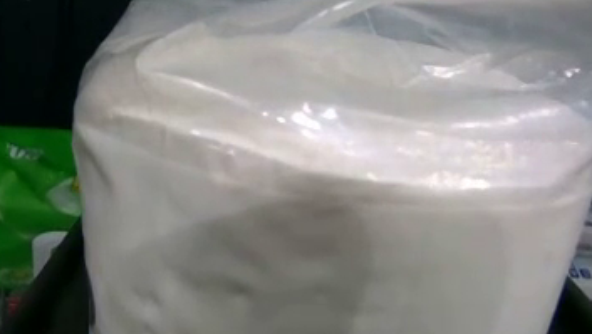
- Along the viewing direction, how far away is the point at (61, 151)?
(a) 30.5cm
(b) 17.4cm
- (a) 30.5cm
- From the camera's point of view, is the point at (15, 269) more than 64cm away?
(a) No
(b) Yes
- (a) No
- Is the point at (76, 12) in front of the point at (44, 182), as seen from the camera?
(a) No
(b) Yes
- (a) No
